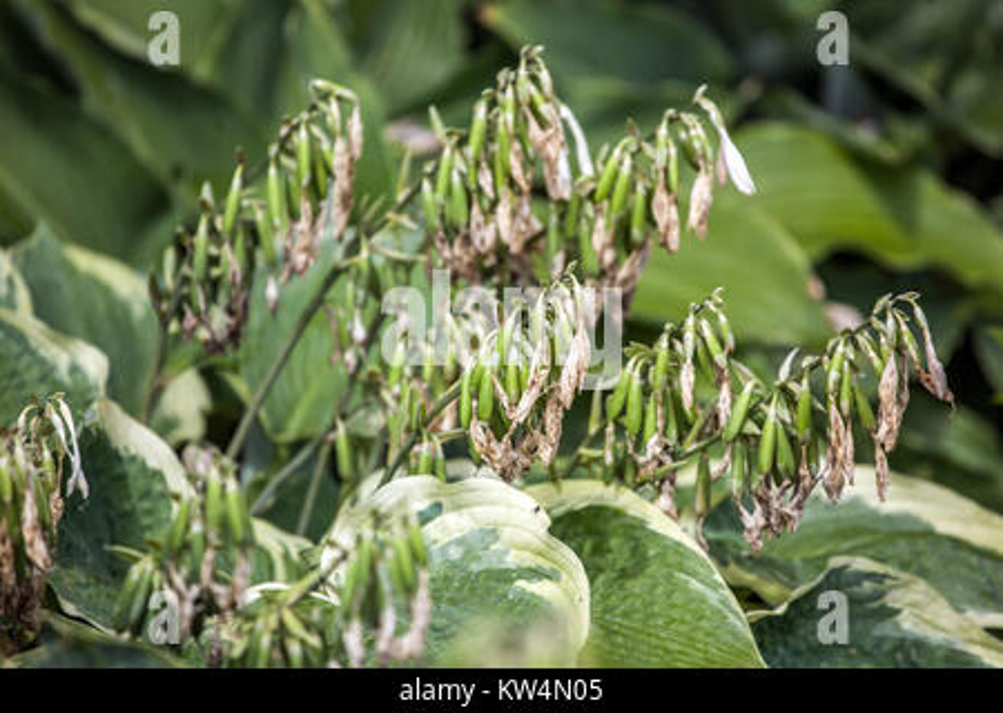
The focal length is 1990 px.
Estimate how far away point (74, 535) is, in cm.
92.0
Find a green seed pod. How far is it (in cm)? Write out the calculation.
Position in the image: (767, 440)
Edge pixels: (763, 473), (774, 397)
Apparent size = √((774 − 763)² + (473 − 397)²) = 77 px
Real size ≈ 3.1 cm
Distance from the camera = focal length × real size ÷ apparent size = 1990 × 3.1 ÷ 77 = 80.1 cm
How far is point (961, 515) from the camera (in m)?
1.039
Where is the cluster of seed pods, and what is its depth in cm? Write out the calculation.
Position in the image: (761, 411)
Edge pixels: (596, 455), (943, 375)
Apparent size = √((943 − 596)² + (455 − 375)²) = 356 px
Real size ≈ 14.9 cm
Distance from the camera = focal length × real size ÷ apparent size = 1990 × 14.9 ÷ 356 = 83.3 cm
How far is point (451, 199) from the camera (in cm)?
89.5
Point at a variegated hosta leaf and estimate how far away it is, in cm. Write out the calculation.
Position in the image: (484, 562)
Edge pixels: (373, 493), (587, 629)
Apparent size = √((587 − 373)² + (629 − 493)²) = 254 px
Real size ≈ 10.8 cm
Distance from the camera = focal length × real size ÷ apparent size = 1990 × 10.8 ÷ 254 = 84.6 cm
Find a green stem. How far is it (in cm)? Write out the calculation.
Position in the image: (415, 433)
Edge pixels: (380, 482), (458, 382)
Apparent size = √((458 − 380)² + (482 − 382)²) = 127 px
Real size ≈ 5.5 cm
Distance from the camera = focal length × real size ÷ apparent size = 1990 × 5.5 ÷ 127 = 86.2 cm
